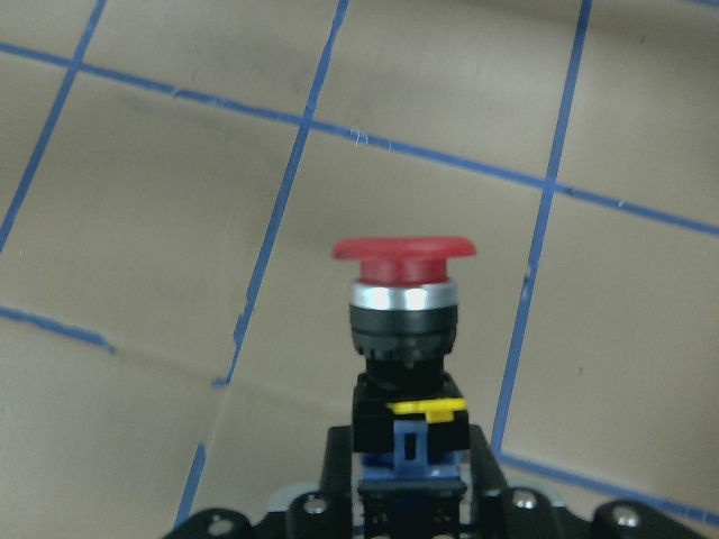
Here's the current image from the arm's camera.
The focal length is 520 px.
**Compare the spot at <588, 522> with the spot at <581, 217>: which one is closer to the camera?**
the spot at <588, 522>

**Depth of the spot at <564, 136> from the viewer in centimetres?**
50.0 centimeters

**Tell me the distance from the camera to the spot at <533, 26>. (in centimetres)**
52.4 centimeters

**Taking depth into account, what's the distance between the spot at <564, 136> and the spot at <260, 407> in centimetres?**
37.8 centimeters

**What's the depth to the spot at <466, 97> in centimetres?**
50.9 centimeters

**Find the real distance, not the image one, between the spot at <288, 412> and the spot at <466, 97>. (in centimetres)**
34.1 centimeters

